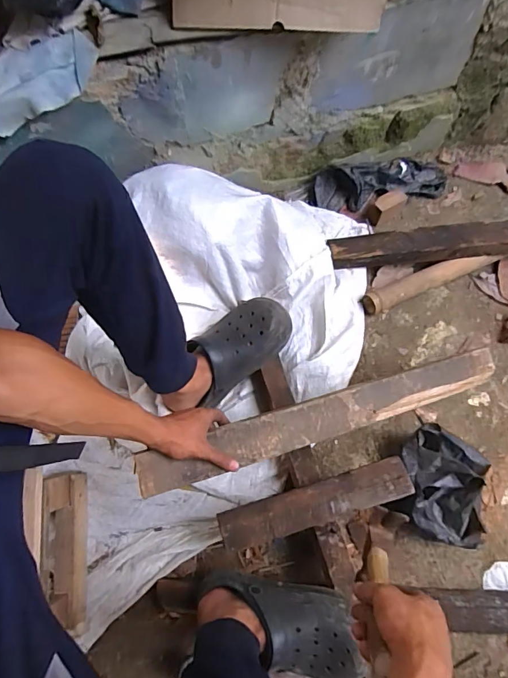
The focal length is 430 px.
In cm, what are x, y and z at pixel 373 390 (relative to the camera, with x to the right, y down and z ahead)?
(18.7, 8.3, 71.3)

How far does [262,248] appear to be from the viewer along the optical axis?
87.2 cm

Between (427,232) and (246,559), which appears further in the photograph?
(427,232)

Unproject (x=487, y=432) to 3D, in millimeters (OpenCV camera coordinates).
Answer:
(447, 183, 889)

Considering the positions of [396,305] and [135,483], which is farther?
[396,305]

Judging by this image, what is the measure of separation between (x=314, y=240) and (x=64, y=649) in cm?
75.2

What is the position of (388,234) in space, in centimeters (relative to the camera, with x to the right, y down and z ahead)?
(27.1, -21.6, 92.3)

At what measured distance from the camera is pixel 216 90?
755mm

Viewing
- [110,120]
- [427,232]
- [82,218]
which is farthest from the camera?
[427,232]

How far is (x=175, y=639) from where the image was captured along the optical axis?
0.742 m

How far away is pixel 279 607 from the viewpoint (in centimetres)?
64.2

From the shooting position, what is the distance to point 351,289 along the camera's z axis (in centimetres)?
92.5

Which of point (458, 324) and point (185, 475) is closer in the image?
point (185, 475)

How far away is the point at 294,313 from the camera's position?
2.823 feet

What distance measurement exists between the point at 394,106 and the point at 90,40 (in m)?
0.633

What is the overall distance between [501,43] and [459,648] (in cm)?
110.9

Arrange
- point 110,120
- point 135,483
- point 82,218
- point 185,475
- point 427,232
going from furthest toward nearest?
point 427,232, point 135,483, point 110,120, point 185,475, point 82,218

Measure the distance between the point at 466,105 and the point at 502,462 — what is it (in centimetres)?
76.7

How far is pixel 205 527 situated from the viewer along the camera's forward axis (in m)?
0.774

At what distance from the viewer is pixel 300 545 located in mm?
790

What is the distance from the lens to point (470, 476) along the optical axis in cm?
73.3

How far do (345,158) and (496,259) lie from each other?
0.396 meters

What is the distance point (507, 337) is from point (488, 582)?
47.3cm
